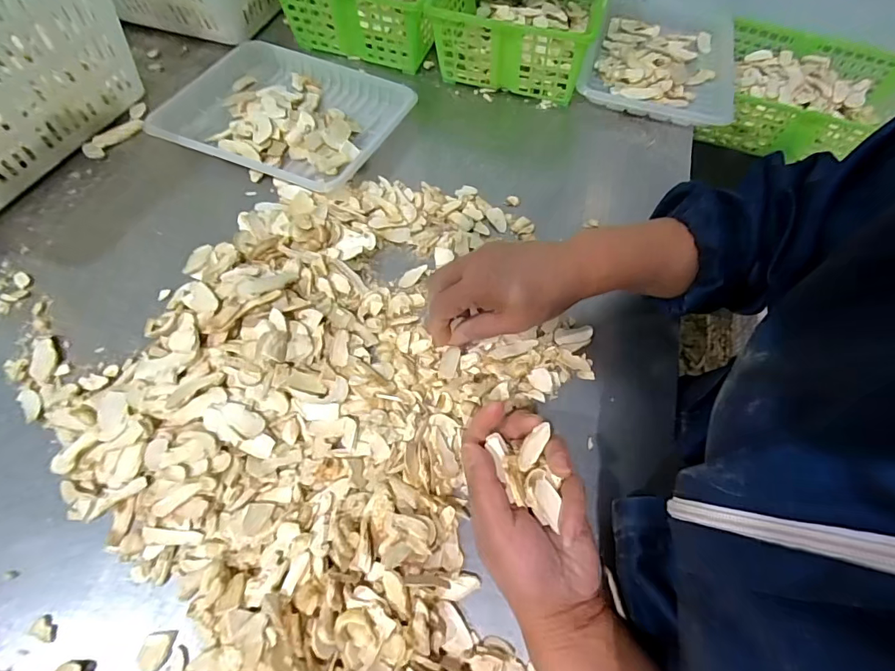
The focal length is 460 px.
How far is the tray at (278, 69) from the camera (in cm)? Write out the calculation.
Opposite edges: (144, 131), (416, 97)
Real size ≈ 33.9 cm
Apparent size = sqrt((416 - 144)^2 + (131 - 97)^2) = 274 px
Depth = focal length * real size / apparent size = 460 * 33.9 / 274 = 56.9 cm
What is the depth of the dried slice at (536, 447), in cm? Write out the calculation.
Opposite edges: (546, 421), (521, 472)
Real size ≈ 4.1 cm
Apparent size = sqrt((546 - 521)^2 + (472 - 421)^2) = 57 px
Depth = focal length * real size / apparent size = 460 * 4.1 / 57 = 33.1 cm
